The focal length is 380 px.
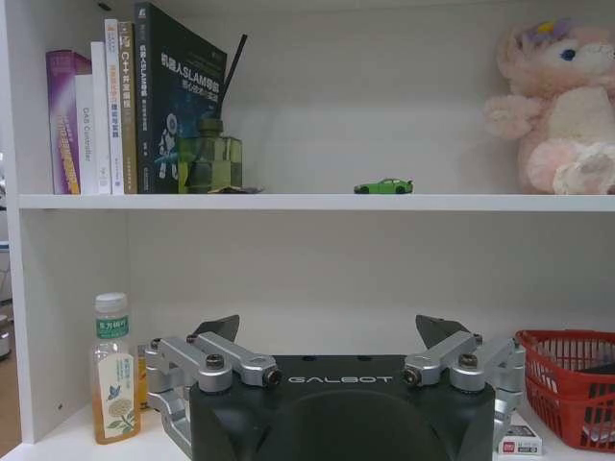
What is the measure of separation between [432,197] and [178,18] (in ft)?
1.86

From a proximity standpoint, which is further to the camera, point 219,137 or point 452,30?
point 452,30

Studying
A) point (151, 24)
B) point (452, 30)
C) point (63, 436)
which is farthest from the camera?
point (452, 30)

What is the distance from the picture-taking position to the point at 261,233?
705mm

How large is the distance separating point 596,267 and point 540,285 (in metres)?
0.10

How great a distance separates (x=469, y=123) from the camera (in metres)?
0.65

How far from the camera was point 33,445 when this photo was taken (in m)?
0.53

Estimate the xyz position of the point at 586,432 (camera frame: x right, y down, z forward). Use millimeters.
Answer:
(373, 265, 505)

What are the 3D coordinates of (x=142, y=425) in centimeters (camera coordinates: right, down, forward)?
(-25.3, 28.9, 57.0)

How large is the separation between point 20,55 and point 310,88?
421mm

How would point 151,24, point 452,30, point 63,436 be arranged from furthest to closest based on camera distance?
point 452,30
point 63,436
point 151,24

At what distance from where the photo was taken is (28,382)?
0.52 metres

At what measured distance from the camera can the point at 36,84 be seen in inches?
20.41

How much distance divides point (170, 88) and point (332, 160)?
0.29 metres

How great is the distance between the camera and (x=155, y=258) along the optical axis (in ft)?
2.40

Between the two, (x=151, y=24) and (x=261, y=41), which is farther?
(x=261, y=41)

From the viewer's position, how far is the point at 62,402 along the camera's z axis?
22.67 inches

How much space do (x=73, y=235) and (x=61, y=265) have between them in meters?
0.05

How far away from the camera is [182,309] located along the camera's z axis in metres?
0.74

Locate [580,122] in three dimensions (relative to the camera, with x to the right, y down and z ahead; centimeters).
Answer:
(37.0, -15.5, 51.1)

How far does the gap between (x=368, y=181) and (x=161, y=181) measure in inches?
13.51

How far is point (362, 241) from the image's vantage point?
68.5 cm

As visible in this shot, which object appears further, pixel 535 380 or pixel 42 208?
pixel 535 380
